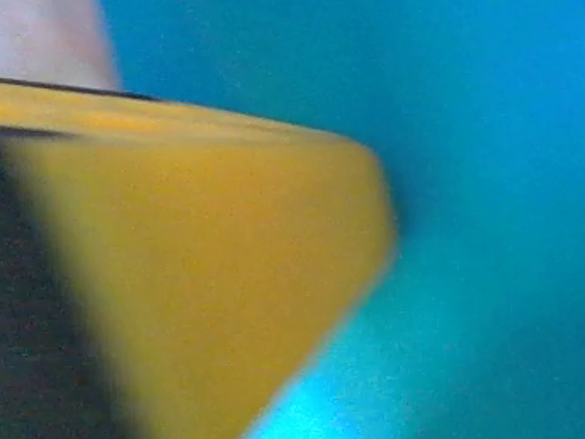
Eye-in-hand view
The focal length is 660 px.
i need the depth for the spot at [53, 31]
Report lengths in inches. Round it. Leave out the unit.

6

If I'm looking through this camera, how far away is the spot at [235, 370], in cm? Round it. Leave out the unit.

6

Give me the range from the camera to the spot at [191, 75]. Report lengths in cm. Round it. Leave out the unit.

11

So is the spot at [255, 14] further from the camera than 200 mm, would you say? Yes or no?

no

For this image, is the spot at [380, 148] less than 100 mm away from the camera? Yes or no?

yes

